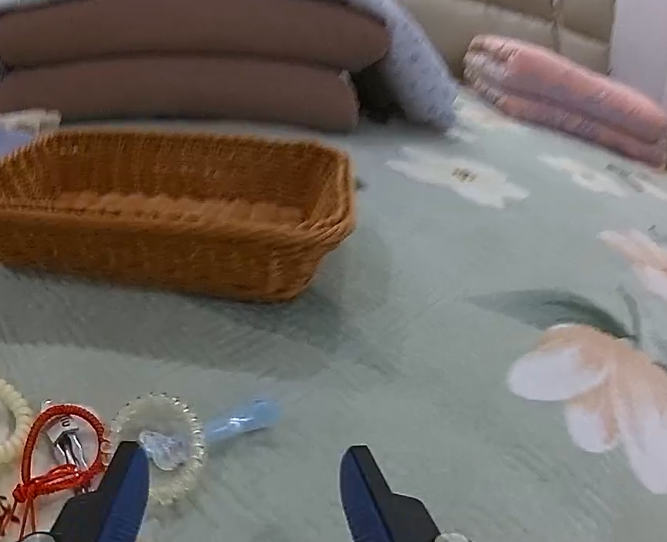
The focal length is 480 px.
- Tell me if the spot at pixel column 471, row 156 is beyond 1700 mm from the camera.
A: Yes
B: No
- B: No
- Work out whether the spot at pixel column 66, row 99 or the spot at pixel column 606, row 326 is the more distant one.
A: the spot at pixel column 606, row 326
B: the spot at pixel column 66, row 99
- B: the spot at pixel column 66, row 99
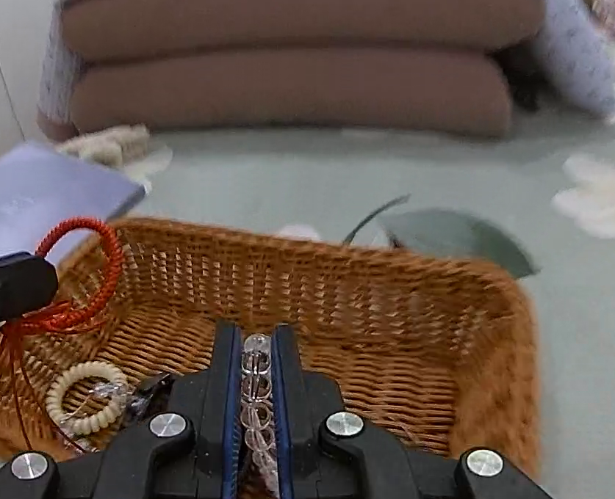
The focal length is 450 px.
- Tell me if the spot at pixel column 453, row 469 is beyond 100 mm from the camera.
A: Yes
B: No
- B: No
- Work out whether the spot at pixel column 104, row 314 or the spot at pixel column 118, row 175 is the more distant one.
A: the spot at pixel column 118, row 175
B: the spot at pixel column 104, row 314
- A: the spot at pixel column 118, row 175
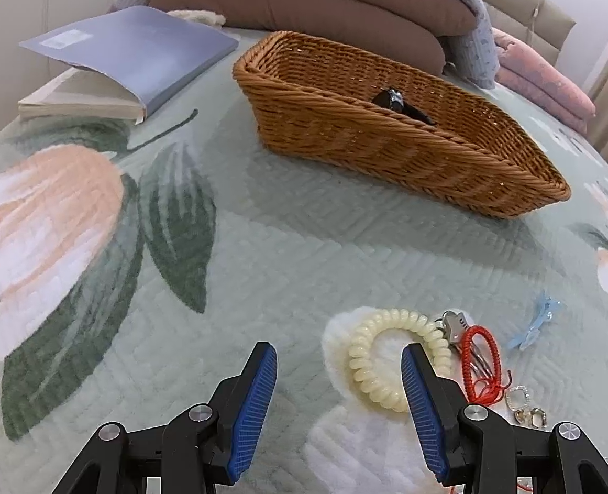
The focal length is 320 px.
- Tell me if the spot at pixel column 375, row 112 is beyond 400 mm from the camera.
A: Yes
B: No
- B: No
- Work out whether the spot at pixel column 189, row 188 or the spot at pixel column 553, row 105 is the more distant one.
A: the spot at pixel column 553, row 105
B: the spot at pixel column 189, row 188
- A: the spot at pixel column 553, row 105
